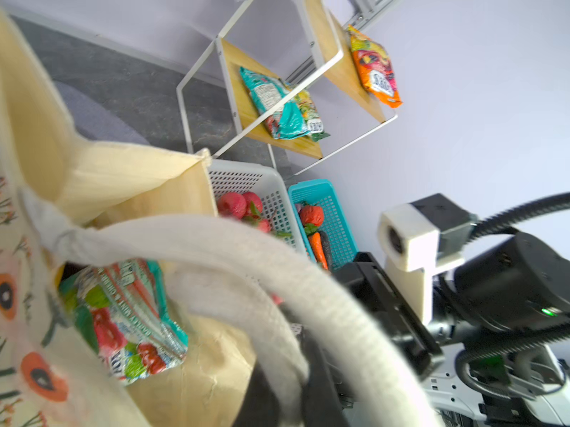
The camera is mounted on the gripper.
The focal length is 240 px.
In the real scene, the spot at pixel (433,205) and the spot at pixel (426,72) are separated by 25 inches, point to point.
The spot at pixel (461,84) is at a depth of 23 inches.
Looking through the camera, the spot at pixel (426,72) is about 25 inches away.
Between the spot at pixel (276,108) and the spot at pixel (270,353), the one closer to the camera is the spot at pixel (270,353).
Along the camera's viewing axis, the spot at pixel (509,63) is 21 inches out.
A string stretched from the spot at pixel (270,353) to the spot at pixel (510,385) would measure 11 inches.
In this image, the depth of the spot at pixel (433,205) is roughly 6 inches.
